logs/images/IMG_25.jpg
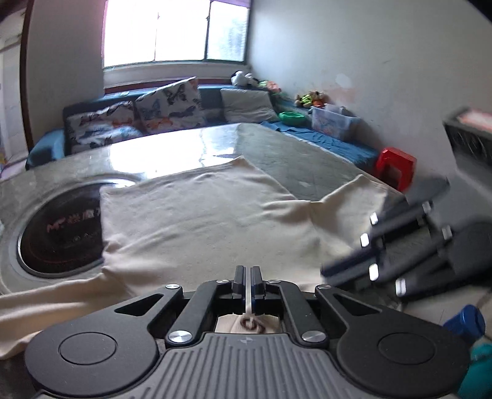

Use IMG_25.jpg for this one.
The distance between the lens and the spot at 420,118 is 141 centimeters.
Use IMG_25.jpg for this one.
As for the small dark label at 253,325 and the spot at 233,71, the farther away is the spot at 233,71.
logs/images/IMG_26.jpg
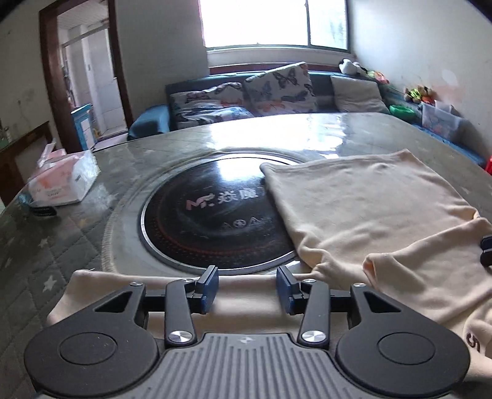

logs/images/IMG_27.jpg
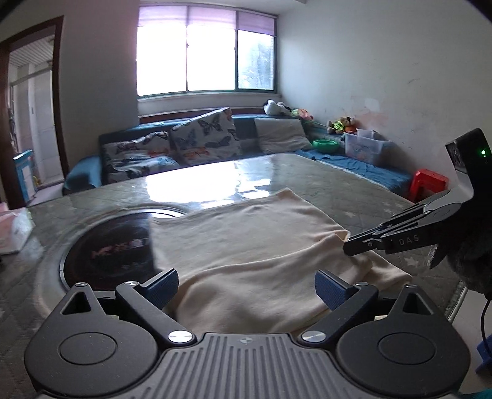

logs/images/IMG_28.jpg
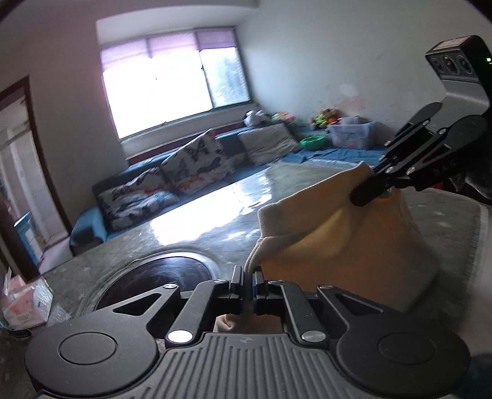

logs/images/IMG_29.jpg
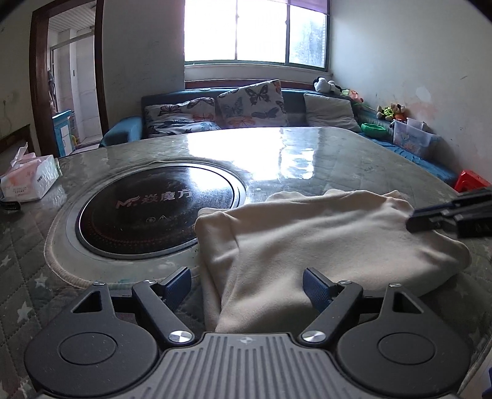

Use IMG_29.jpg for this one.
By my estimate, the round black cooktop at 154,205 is 29 centimeters from the camera.
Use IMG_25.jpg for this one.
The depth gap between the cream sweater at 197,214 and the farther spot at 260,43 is 221 centimeters.
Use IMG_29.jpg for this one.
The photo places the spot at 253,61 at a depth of 245 centimeters.
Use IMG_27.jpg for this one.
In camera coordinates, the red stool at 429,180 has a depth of 131 centimeters.
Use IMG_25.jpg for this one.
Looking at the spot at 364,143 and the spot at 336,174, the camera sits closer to the spot at 336,174.
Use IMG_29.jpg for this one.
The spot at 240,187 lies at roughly 33 centimeters from the camera.
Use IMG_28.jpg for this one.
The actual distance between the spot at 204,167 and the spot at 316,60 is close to 173 centimeters.
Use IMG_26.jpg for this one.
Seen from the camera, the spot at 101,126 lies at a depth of 332 centimeters.
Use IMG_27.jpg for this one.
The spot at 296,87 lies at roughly 276 centimeters from the camera.
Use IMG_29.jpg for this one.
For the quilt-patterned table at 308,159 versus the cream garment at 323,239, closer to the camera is the cream garment.
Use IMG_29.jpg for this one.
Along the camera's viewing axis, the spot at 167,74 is 170 centimeters out.
